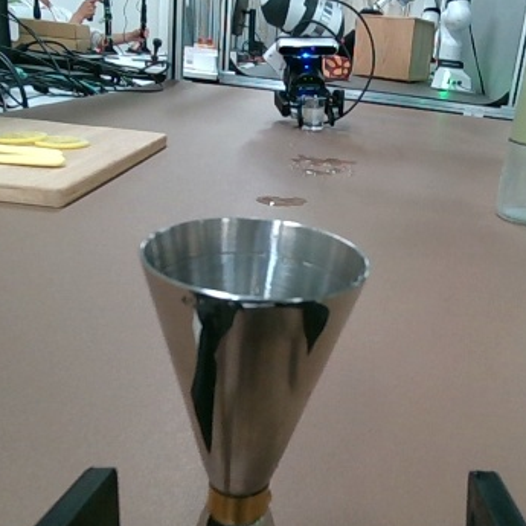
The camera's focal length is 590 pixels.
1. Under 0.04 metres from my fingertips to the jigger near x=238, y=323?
No.
